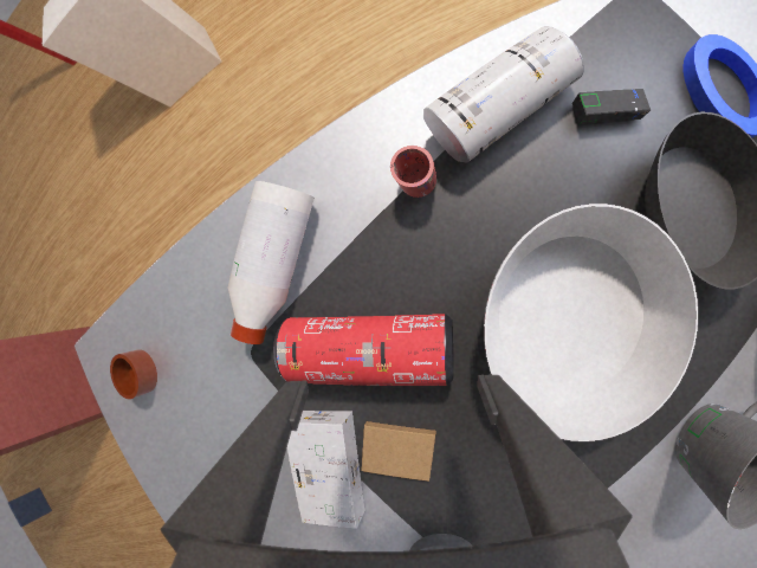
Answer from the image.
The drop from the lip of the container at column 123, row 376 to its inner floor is 27 millimetres.
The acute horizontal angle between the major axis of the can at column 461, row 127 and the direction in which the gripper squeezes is 36 deg.
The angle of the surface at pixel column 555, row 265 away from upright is 90 deg.
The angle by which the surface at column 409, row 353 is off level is 8 deg.
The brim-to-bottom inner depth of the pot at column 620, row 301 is 60 millimetres.
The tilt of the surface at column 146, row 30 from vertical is 0 deg.
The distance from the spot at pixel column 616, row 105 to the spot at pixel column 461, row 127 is 140 millimetres.
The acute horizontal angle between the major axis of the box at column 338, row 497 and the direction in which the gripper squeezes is 87 deg.
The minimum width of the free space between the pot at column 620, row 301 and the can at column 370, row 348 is 23 millimetres.
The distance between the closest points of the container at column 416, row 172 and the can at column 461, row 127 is 17 millimetres.
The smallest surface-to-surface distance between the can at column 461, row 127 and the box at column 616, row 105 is 9 millimetres.
